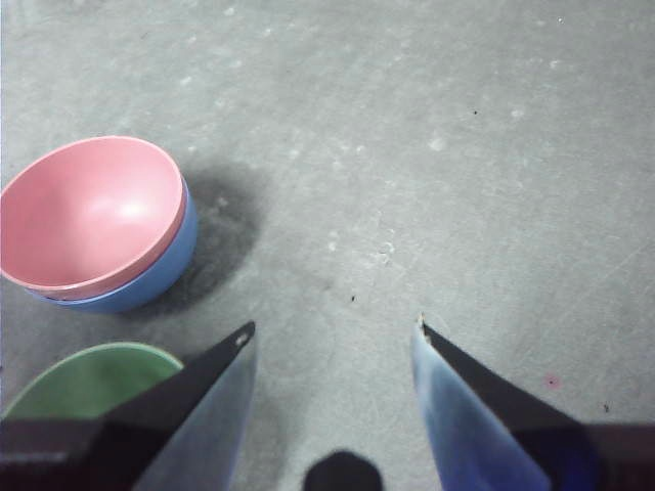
The red bowl at column 87, row 210 and the green bowl at column 93, row 380 differ in depth, and the closer of them is the green bowl.
In this image, the depth of point column 288, row 133 is roughly 493 millimeters.
In the real scene, the green bowl at column 93, row 380 and the red bowl at column 87, row 210 are separated by 167 millimeters, point to point.
